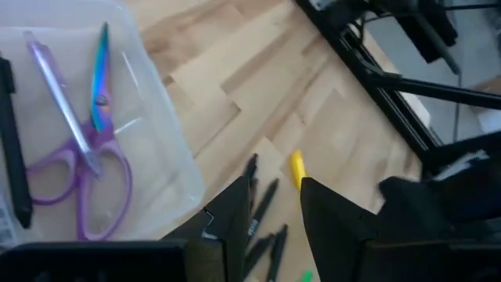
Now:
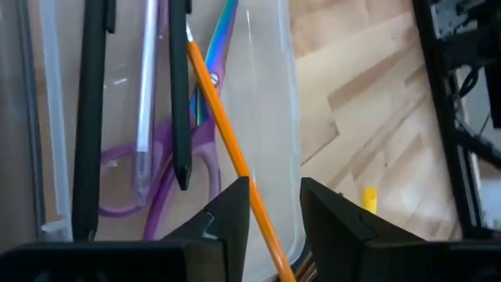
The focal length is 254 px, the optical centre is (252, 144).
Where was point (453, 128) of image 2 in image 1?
[367, 75]
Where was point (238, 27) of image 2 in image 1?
[119, 61]
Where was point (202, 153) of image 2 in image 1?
[108, 148]
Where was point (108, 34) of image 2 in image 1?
[12, 95]
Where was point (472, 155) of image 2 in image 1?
[400, 93]
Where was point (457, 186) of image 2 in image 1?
[395, 121]
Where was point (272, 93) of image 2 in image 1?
[164, 97]
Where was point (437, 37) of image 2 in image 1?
[318, 9]
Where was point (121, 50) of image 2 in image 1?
[27, 101]
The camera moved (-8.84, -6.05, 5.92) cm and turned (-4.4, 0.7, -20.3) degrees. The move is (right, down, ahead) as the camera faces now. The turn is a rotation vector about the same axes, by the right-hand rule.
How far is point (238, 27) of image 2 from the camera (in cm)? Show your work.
In image 1: (119, 61)
Lens distortion: small
With the camera's turn undone = (119, 61) rotated by (4.4, -0.7, 20.3) degrees = (152, -5)
Disparity in x = 152 − 238 = -86 px
Pixels from centre = 152 − 252 = -100 px
Depth = (focal length × move right − pixels from centre × move ahead) / disparity = (254 × (-8.84) − (-100) × 5.92) / (-86) = (-2245.36 − (-592)) / (-86) = -1653.36 / (-86) = 19.2 cm
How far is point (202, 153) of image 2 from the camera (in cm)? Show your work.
In image 1: (108, 148)
Lens distortion: small
With the camera's turn undone = (108, 148) rotated by (4.4, -0.7, 20.3) degrees = (114, 77)
Disparity in x = 114 − 202 = -88 px
Pixels from centre = 114 − 252 = -138 px
Depth = (focal length × move right − pixels from centre × move ahead) / disparity = (254 × (-8.84) − (-138) × 5.92) / (-88) = (-2245.36 − (-816.96)) / (-88) = -1428.4 / (-88) = 16.2 cm
